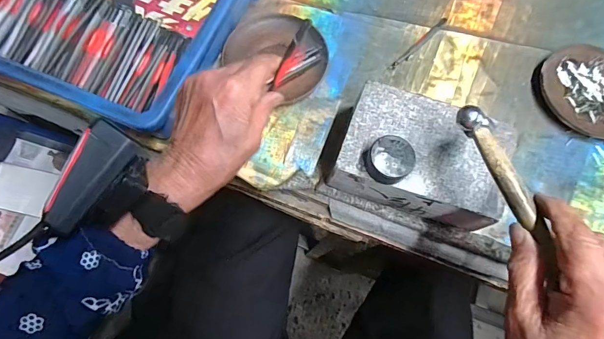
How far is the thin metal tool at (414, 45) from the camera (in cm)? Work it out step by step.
Opposite edges: (389, 71), (447, 18)
Physical size across the line of sight ≈ 9.2 cm
Apparent size = √((447 - 389)² + (71 - 18)²) = 79 px
Focal length ≈ 370 px
Distance = focal length × physical size / apparent size = 370 × 9.2 / 79 = 43.1 cm
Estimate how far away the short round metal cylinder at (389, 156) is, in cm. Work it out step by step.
Opposite edges: (364, 160), (416, 160)
Physical size across the line of sight ≈ 4.4 cm
Apparent size = 416 - 364 = 52 px
Distance = focal length × physical size / apparent size = 370 × 4.4 / 52 = 31.3 cm
